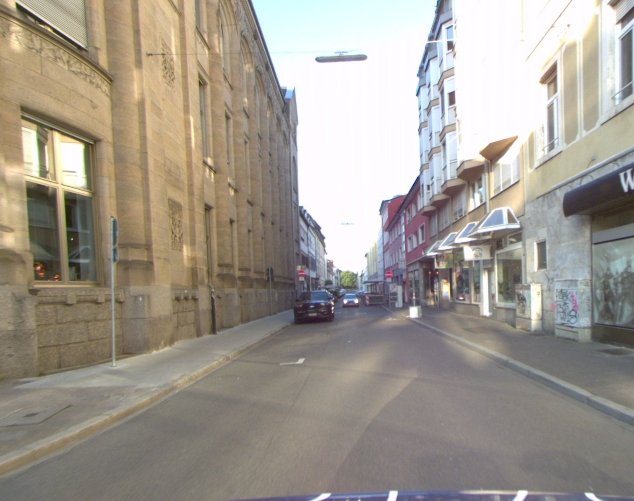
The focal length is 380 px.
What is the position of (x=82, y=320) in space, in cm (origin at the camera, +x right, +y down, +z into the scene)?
(-509, 166, 970)

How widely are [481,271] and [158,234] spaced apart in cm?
1246

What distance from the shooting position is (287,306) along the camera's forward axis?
32308mm

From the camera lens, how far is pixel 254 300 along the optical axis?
22.1 meters

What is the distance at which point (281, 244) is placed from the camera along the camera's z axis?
35.5 m

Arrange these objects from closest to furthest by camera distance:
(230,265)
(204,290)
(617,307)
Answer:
(617,307) → (204,290) → (230,265)

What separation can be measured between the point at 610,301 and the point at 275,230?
2686 centimetres

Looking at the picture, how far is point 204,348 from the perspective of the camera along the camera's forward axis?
484 inches

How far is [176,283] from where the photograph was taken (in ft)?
43.5

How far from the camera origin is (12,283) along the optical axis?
27.4ft

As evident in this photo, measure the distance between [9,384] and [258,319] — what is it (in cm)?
1533

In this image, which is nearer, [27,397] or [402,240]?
[27,397]

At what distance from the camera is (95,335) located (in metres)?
9.96

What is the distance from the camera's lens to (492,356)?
8.09 m

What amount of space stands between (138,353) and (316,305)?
10.4 metres

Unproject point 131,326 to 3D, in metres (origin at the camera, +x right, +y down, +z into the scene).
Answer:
(-4.55, 2.00, 10.72)

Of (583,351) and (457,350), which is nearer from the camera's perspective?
(583,351)

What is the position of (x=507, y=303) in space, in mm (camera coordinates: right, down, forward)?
(7219, 1927, 13194)

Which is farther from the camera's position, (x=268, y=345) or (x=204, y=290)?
(x=204, y=290)

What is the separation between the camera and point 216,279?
60.2 feet

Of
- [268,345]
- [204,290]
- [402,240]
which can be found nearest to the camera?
[268,345]

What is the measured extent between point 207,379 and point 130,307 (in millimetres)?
3553

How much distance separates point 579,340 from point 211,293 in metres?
12.4
